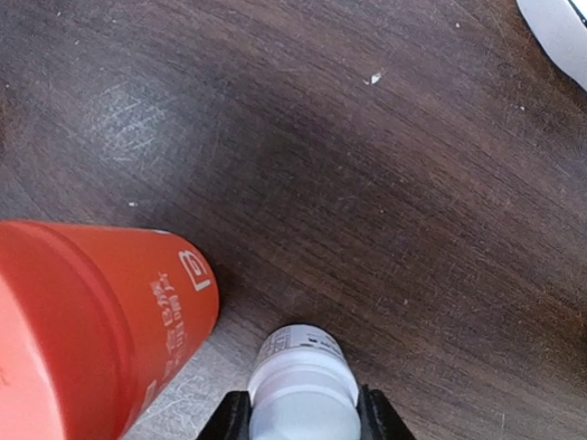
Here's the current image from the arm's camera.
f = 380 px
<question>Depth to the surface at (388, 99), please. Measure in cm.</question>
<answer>15 cm</answer>
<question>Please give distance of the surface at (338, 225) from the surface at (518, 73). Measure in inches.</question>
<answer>5 in</answer>
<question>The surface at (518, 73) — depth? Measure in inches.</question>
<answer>6 in</answer>
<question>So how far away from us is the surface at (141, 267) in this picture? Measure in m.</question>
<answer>0.08 m</answer>
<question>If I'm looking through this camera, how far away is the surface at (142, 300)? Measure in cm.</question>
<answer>7 cm</answer>
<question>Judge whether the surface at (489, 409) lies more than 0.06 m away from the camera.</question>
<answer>yep</answer>
